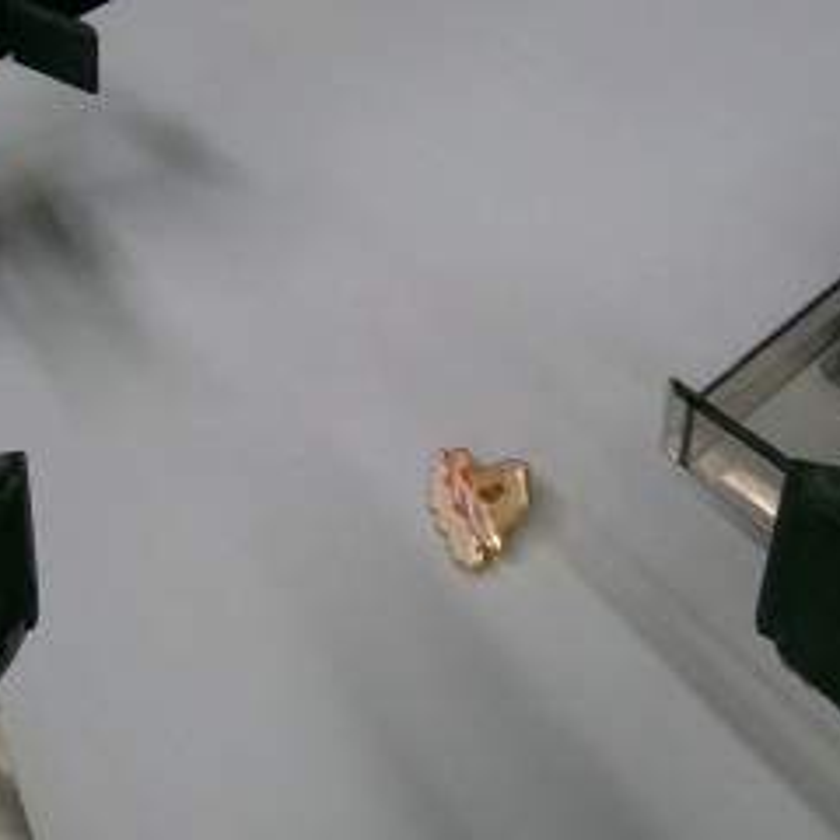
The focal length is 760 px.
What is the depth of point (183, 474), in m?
0.260
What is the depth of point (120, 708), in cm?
21.7
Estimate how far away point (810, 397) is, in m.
0.214
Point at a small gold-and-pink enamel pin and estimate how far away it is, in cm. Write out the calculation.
Position in the image: (474, 495)
Edges: (477, 467), (477, 568)
Size in the image = 568 - 467 = 101 px
Actual size ≈ 2.9 cm
Distance from the camera = focal length · actual size / size in the image = 760 · 2.9 / 101 = 21.8 cm
